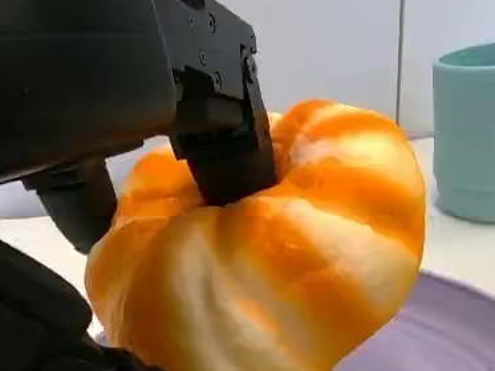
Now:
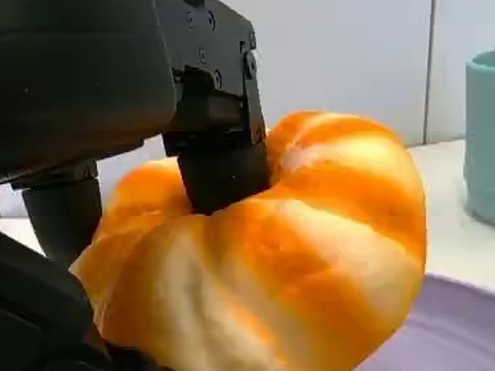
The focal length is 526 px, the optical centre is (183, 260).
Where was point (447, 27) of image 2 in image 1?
[416, 28]
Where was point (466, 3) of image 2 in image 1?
[434, 5]
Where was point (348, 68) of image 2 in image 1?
[321, 67]
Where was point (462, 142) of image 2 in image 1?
[431, 140]
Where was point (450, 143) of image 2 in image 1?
[419, 141]
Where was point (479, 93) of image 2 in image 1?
[447, 91]
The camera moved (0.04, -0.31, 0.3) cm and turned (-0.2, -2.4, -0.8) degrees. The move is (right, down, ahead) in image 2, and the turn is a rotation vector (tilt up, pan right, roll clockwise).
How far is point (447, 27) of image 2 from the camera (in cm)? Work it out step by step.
Same point in image 1: (416, 28)
Lens distortion: too large to triangulate
Depth ≈ 41.1 cm
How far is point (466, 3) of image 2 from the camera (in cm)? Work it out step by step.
Same point in image 1: (434, 5)
Lens distortion: too large to triangulate
Depth ≈ 40.1 cm
